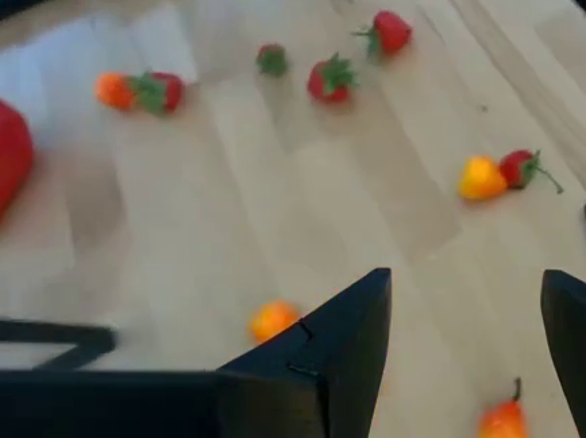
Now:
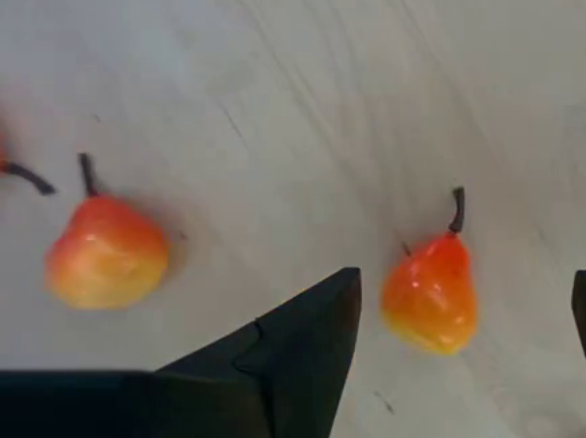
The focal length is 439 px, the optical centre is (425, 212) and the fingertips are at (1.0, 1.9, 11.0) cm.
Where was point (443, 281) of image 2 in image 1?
[511, 420]
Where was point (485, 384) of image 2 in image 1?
out of view
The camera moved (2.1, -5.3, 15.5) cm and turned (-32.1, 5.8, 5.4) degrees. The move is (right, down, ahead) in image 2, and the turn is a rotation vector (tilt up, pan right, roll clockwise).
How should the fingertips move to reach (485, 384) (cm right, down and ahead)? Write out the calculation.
Same point in image 1: out of view, so can't triangulate
Depth by eye ≈ 15.8 cm
Right of the camera = (x − centre x) × depth ÷ focal length = (485 − 425) × 15.8 ÷ 439 = 2.2 cm
Down from the camera = (y − centre y) × depth ÷ focal length = (384 − 212) × 15.8 ÷ 439 = 6.2 cm
Offset = (right, down, depth) − fingertips = (2.2, 6.2, 15.8) − (1.0, 1.9, 11.0) = (1.2, 4.3, 4.8) cm
Between the fingers? no
